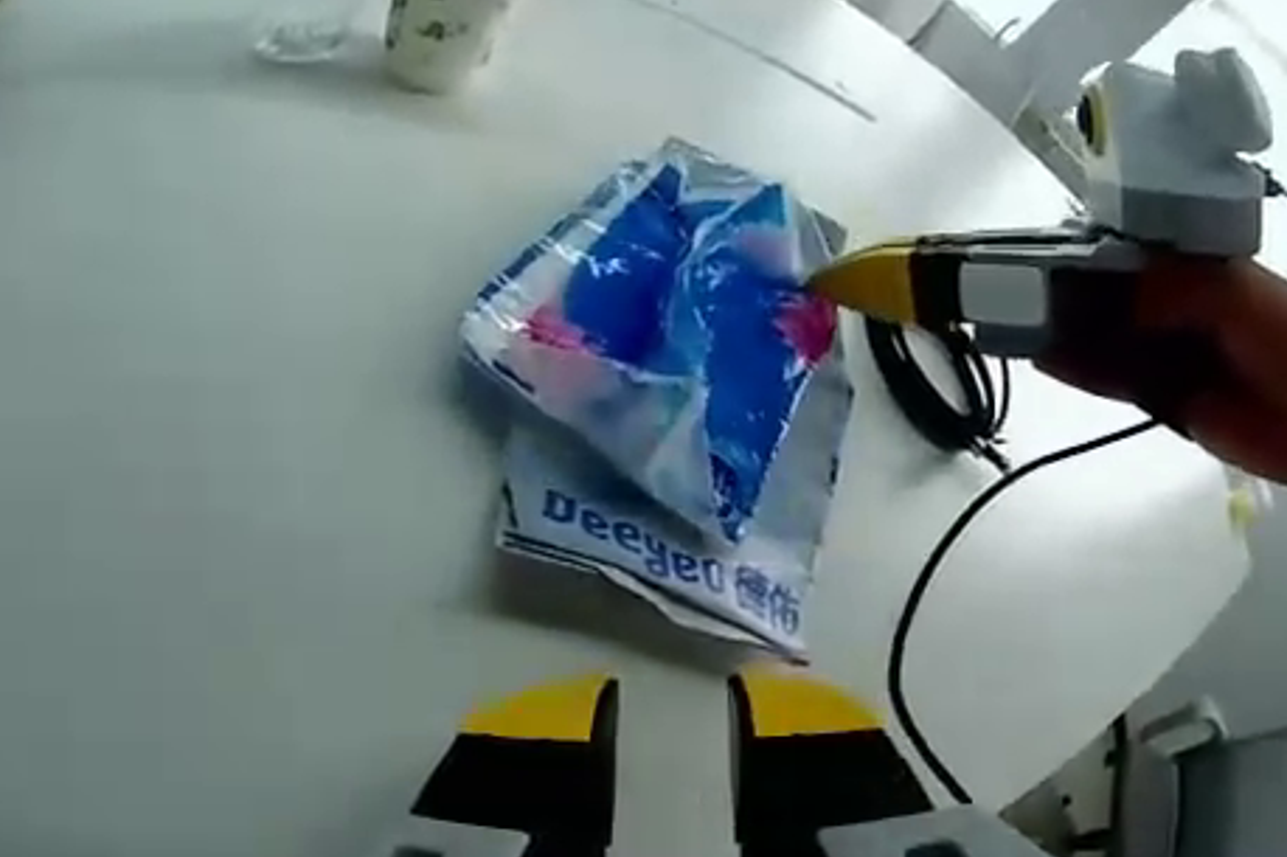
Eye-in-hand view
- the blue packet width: 4.3 inches
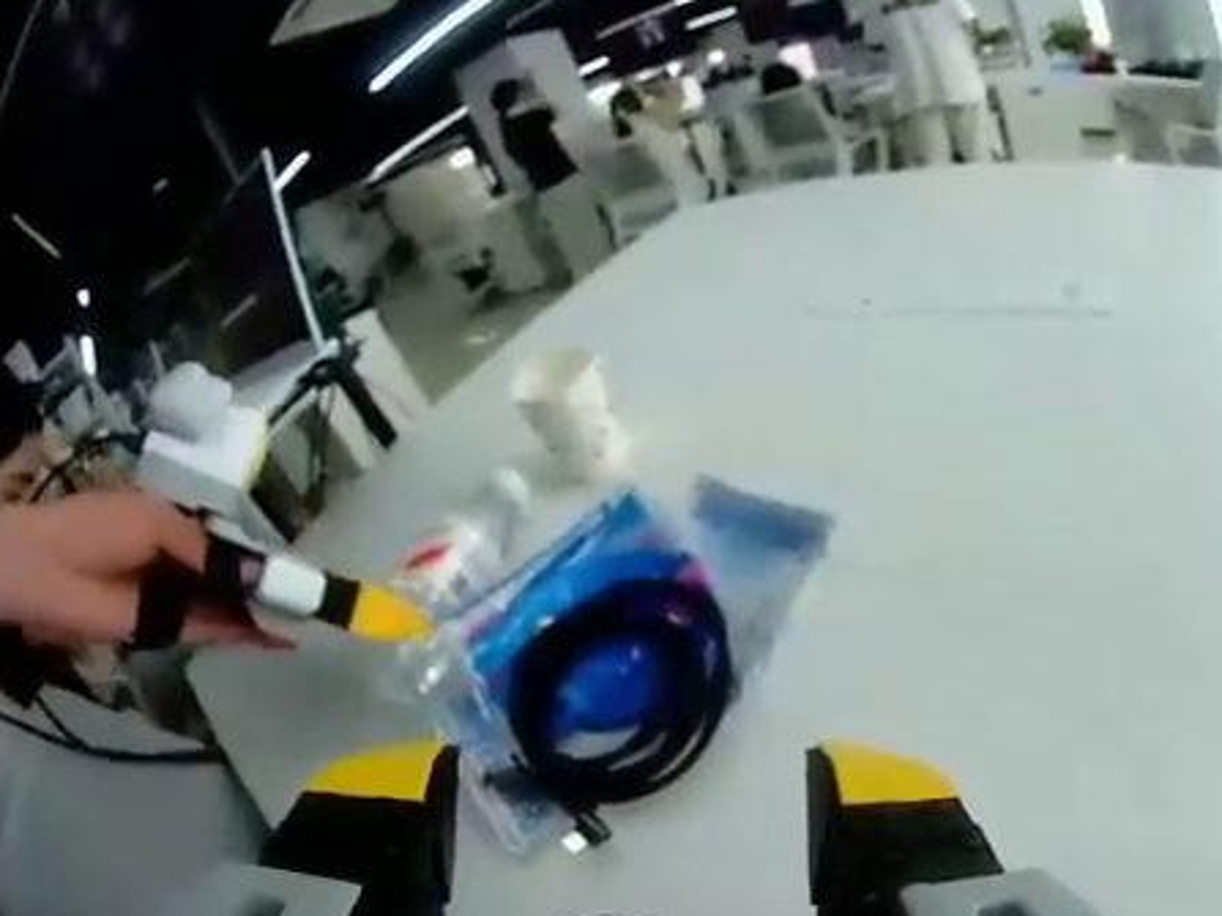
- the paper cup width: 2.1 inches
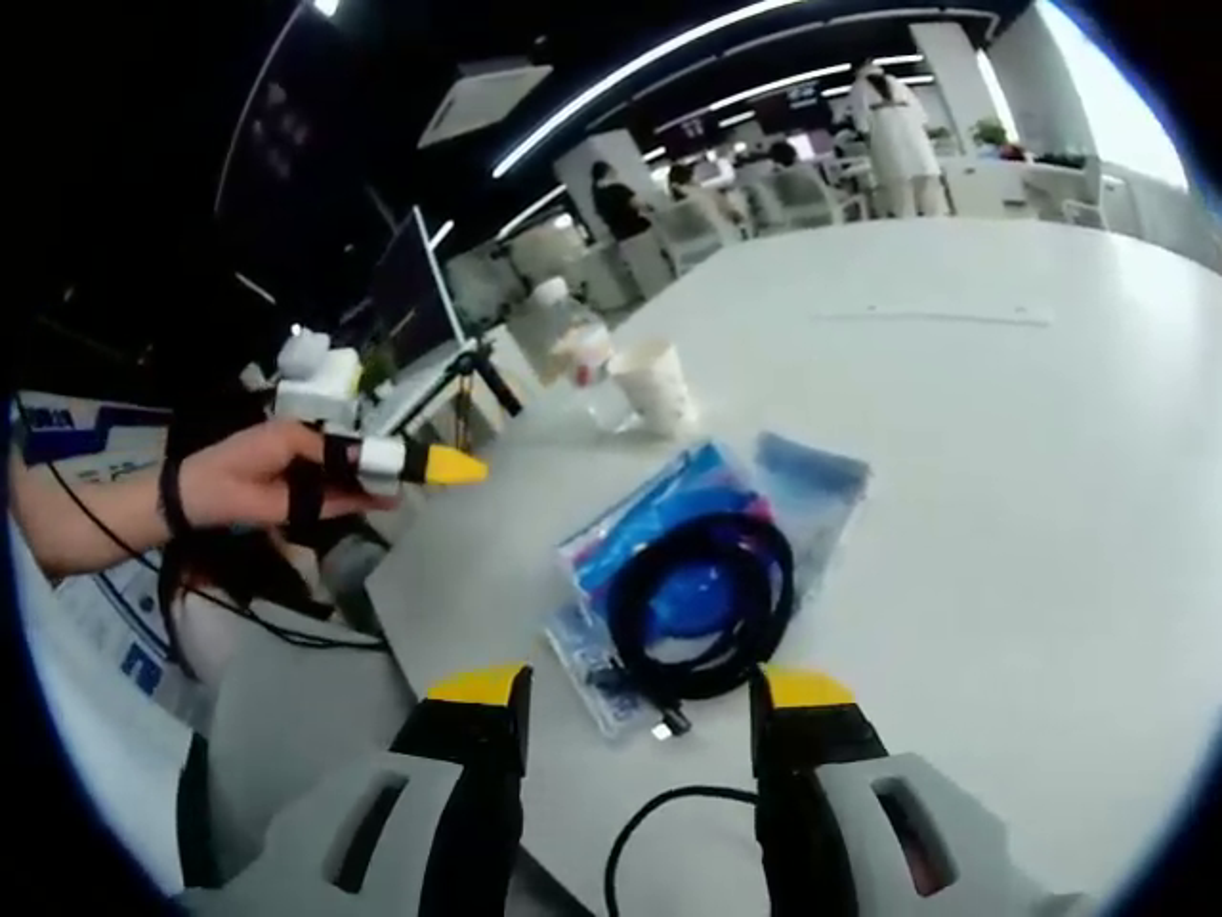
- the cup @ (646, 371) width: 2.1 inches
